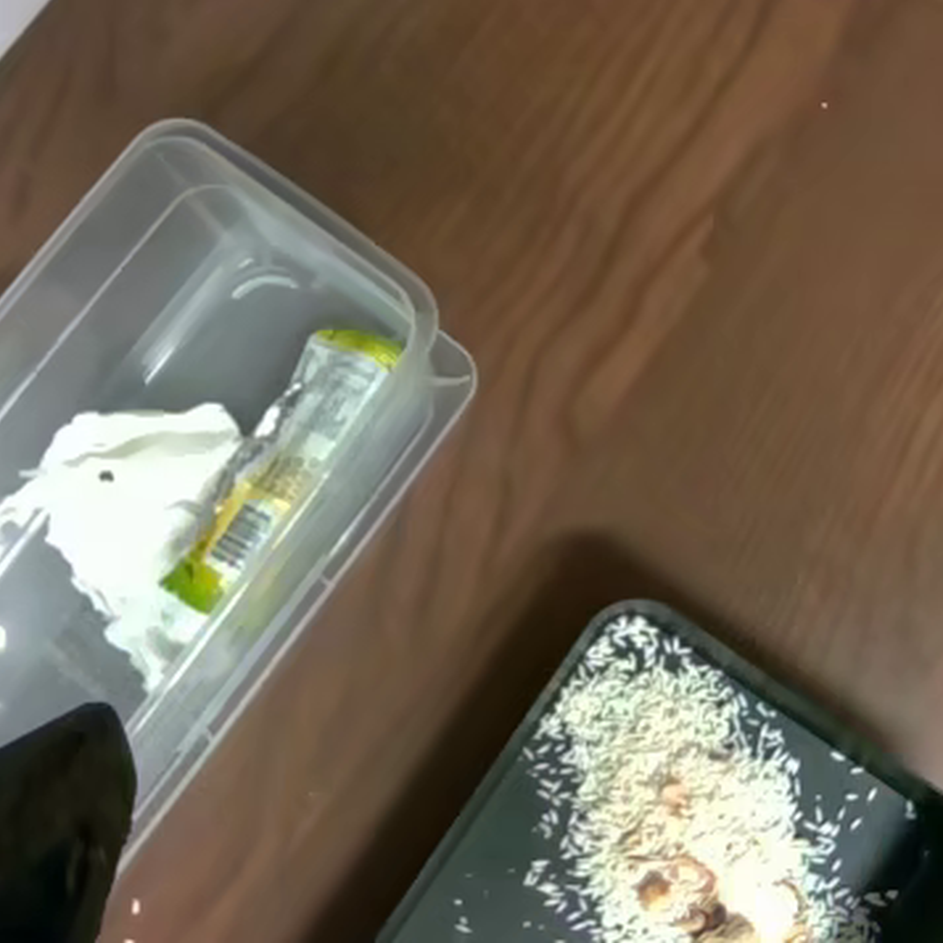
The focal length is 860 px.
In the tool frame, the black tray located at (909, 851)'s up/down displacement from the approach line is twenty-three centimetres down.
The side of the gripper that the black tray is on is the right.
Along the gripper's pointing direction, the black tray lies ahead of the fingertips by nineteen centimetres.
